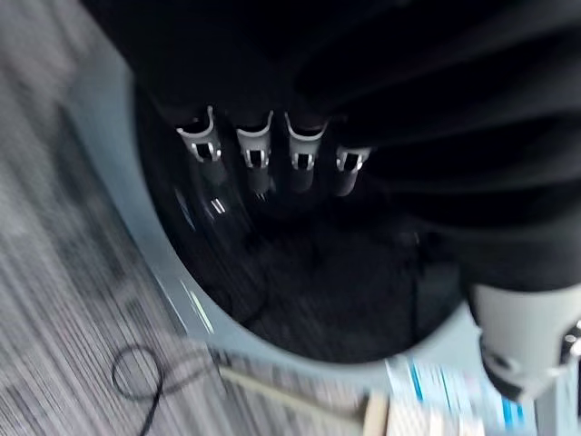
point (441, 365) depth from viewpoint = 29.5 centimetres.
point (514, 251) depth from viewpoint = 10.4 centimetres.
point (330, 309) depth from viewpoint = 36.0 centimetres.
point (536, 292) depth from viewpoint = 11.8 centimetres.
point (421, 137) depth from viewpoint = 6.5 centimetres.
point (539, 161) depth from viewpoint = 6.1 centimetres.
